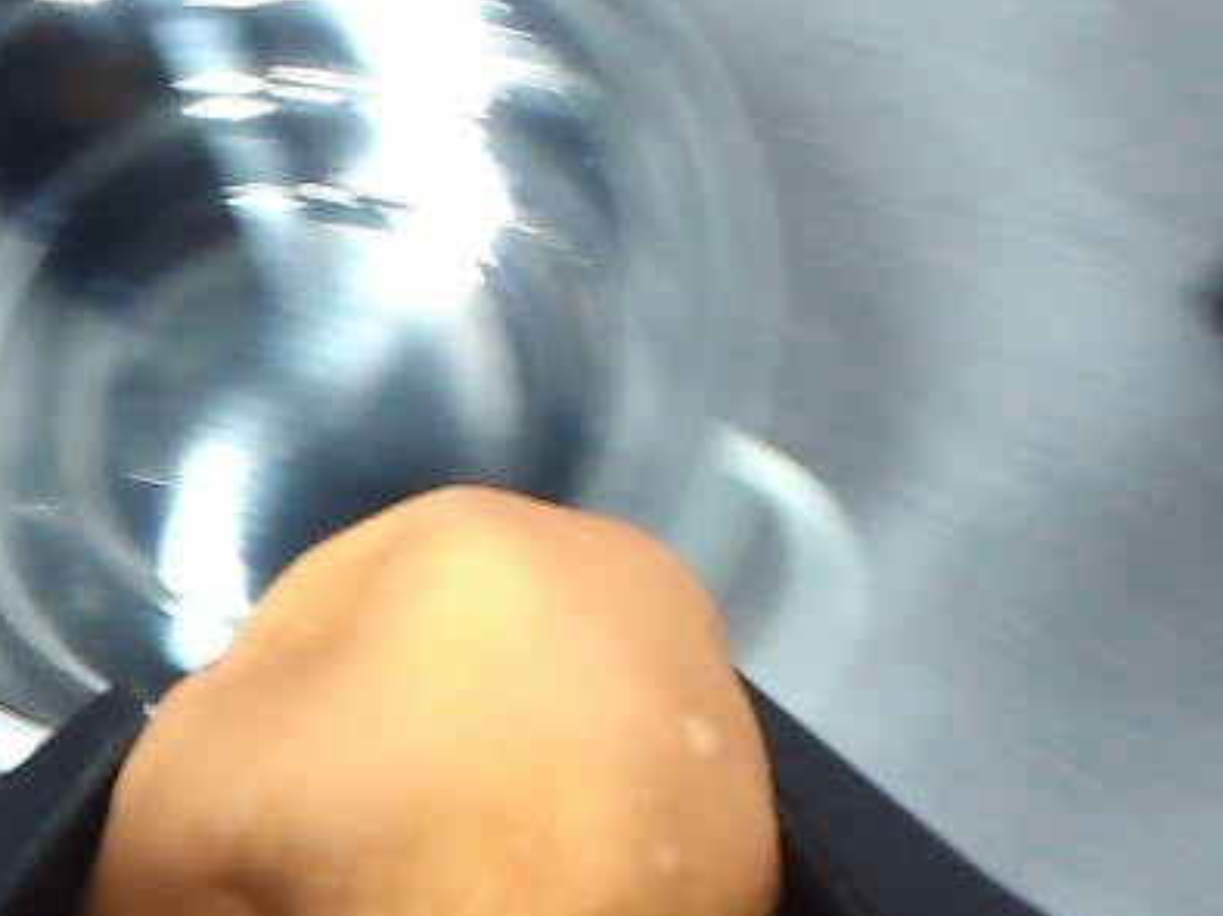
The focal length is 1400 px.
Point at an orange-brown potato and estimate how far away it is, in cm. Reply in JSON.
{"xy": [439, 870], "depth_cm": 8.1}
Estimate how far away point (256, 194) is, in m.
0.42
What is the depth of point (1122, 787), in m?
0.39
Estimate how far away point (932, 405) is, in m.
0.42
